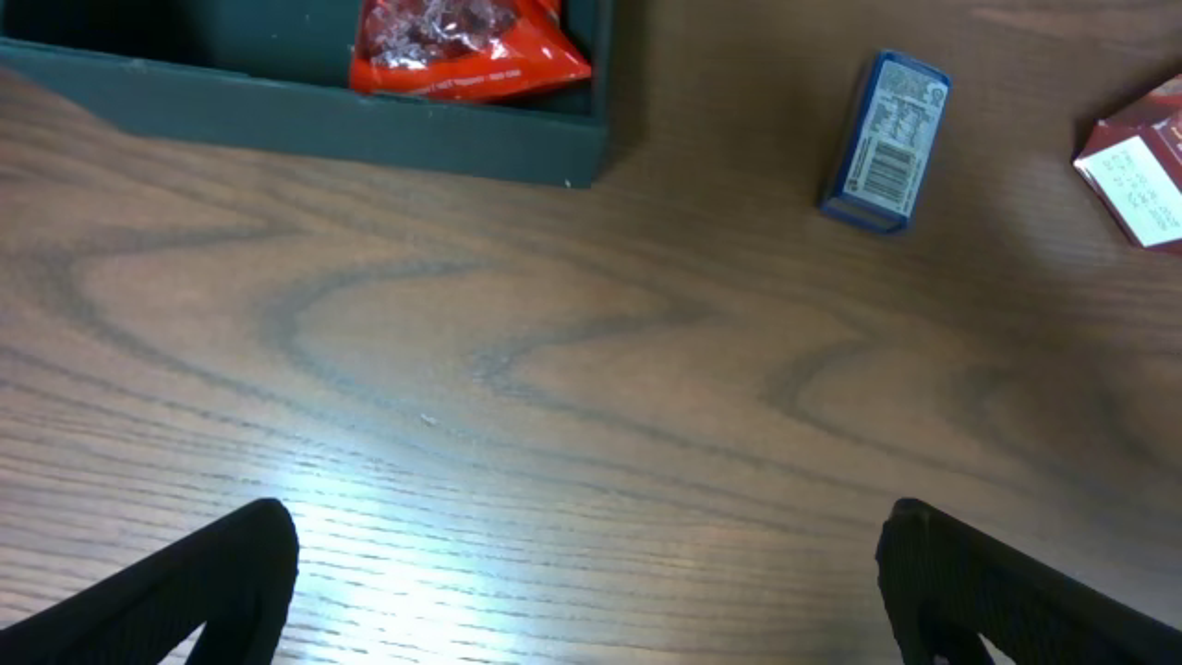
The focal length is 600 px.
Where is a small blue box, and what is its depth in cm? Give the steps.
Position in the image: (872, 193)
Edge pixels: (861, 225), (915, 62)
Size in the image = sqrt((915 - 861)^2 + (225 - 62)^2) = 172 px
True size ≈ 7.9 cm
Depth = focal length * true size / size in the image = 600 * 7.9 / 172 = 27.6 cm
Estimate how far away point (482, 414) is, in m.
0.27
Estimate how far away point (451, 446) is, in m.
0.27
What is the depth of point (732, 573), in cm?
28.1
